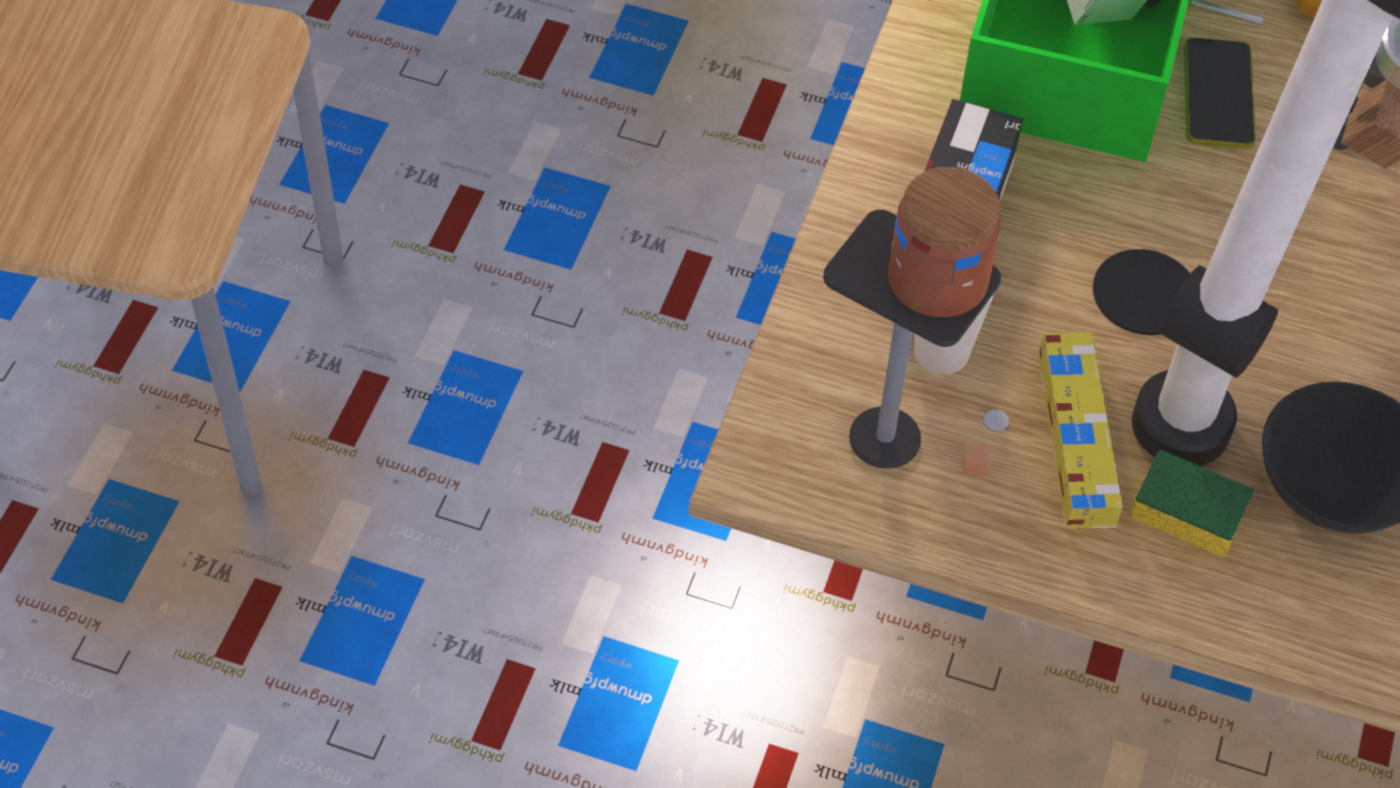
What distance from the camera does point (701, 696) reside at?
2.837m

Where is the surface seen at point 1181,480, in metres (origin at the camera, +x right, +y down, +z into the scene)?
(0.441, 0.079, 2.122)

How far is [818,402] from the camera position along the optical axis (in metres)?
2.203

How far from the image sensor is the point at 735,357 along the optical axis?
3125 mm

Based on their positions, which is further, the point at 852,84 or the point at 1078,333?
the point at 852,84

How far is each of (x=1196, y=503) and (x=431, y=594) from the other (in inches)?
44.60

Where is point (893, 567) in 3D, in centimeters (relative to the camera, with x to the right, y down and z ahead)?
(17.7, 15.8, 211.4)

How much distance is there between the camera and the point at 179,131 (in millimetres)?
2724

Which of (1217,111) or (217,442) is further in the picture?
(217,442)

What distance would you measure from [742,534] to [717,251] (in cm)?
45.8

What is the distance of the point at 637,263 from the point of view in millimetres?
3210

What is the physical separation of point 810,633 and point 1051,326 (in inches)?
29.75

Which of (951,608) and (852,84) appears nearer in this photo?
(951,608)

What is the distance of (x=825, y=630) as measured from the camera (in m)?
2.893

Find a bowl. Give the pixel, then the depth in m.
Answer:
[1336, 456], 2.179 m

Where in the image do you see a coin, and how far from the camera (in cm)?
(996, 420), 219.5 cm

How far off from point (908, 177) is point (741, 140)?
1000 mm

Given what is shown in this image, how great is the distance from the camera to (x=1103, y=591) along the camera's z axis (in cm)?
209.5

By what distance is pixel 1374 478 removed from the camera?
2165mm
